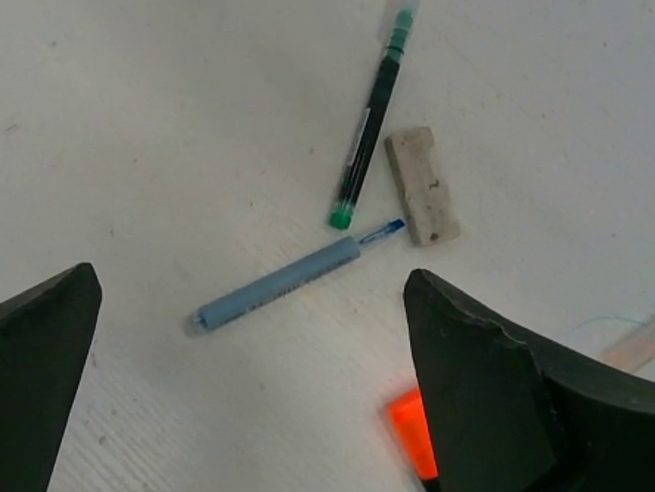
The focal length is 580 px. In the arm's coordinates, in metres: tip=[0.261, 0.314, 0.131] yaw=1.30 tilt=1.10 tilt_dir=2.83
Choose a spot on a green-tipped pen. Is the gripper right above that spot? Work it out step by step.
Green-tipped pen: pixel (371, 129)
Spot straight below the gripper: (240, 307)
Gap right in the image: about 0.059 m
Gap up in the image: about 0.084 m
Image right, in the arm's axes = (cos(yaw), sin(yaw)) = (cos(1.30), sin(1.30)) = (0.267, 0.964)
Image up, in the arm's axes = (-sin(yaw), cos(yaw)) = (-0.964, 0.267)
Move = gap right * image right + gap up * image up = 0.059 * (0.267, 0.964) + 0.084 * (-0.964, 0.267) = (-0.065, 0.079) m
New position = tip + move = (0.261, 0.314) + (-0.065, 0.079) = (0.196, 0.393) m
Length of the move = sqrt((-0.065)^2 + 0.079^2) = 0.102 m
Lined up (within 0.02 m)? 0.102 >= 0.02, so no
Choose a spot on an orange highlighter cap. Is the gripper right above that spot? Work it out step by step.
Orange highlighter cap: pixel (409, 432)
Spot straight below the gripper: (240, 307)
Gap right in the image: about 0.072 m
Gap up in the image: about -0.052 m
Image right, in the arm's axes = (cos(yaw), sin(yaw)) = (cos(1.30), sin(1.30)) = (0.267, 0.964)
Image up, in the arm's axes = (-sin(yaw), cos(yaw)) = (-0.964, 0.267)
Move = gap right * image right + gap up * image up = 0.072 * (0.267, 0.964) + (-0.052) * (-0.964, 0.267) = (0.069, 0.056) m
New position = tip + move = (0.261, 0.314) + (0.069, 0.056) = (0.330, 0.370) m
Length of the move = sqrt(0.069^2 + 0.056^2) = 0.089 m
Lined up (within 0.02 m)? 0.089 >= 0.02, so no
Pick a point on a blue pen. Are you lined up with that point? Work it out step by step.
Blue pen: pixel (282, 287)
Spot straight below the gripper: (240, 307)
Gap right in the image: about 0.018 m
Gap up in the image: about 0.009 m
Image right, in the arm's axes = (cos(yaw), sin(yaw)) = (cos(1.30), sin(1.30)) = (0.267, 0.964)
Image up, in the arm's axes = (-sin(yaw), cos(yaw)) = (-0.964, 0.267)
Move = gap right * image right + gap up * image up = 0.018 * (0.267, 0.964) + 0.009 * (-0.964, 0.267) = (-0.004, 0.020) m
New position = tip + move = (0.261, 0.314) + (-0.004, 0.020) = (0.257, 0.334) m
Length of the move = sqrt((-0.004)^2 + 0.020^2) = 0.02040 m
Lined up (within 0.02 m)? 0.02040 >= 0.02, so no
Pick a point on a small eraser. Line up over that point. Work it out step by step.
Small eraser: pixel (422, 185)
Spot straight below the gripper: (240, 307)
Gap right in the image: about 0.082 m
Gap up in the image: about 0.056 m
Image right, in the arm's axes = (cos(yaw), sin(yaw)) = (cos(1.30), sin(1.30)) = (0.267, 0.964)
Image up, in the arm's axes = (-sin(yaw), cos(yaw)) = (-0.964, 0.267)
Move = gap right * image right + gap up * image up = 0.082 * (0.267, 0.964) + 0.056 * (-0.964, 0.267) = (-0.032, 0.094) m
New position = tip + move = (0.261, 0.314) + (-0.032, 0.094) = (0.229, 0.408) m
Length of the move = sqrt((-0.032)^2 + 0.094^2) = 0.099 m
Lined up to begin with (within 0.02 m)? 0.099 >= 0.02, so no
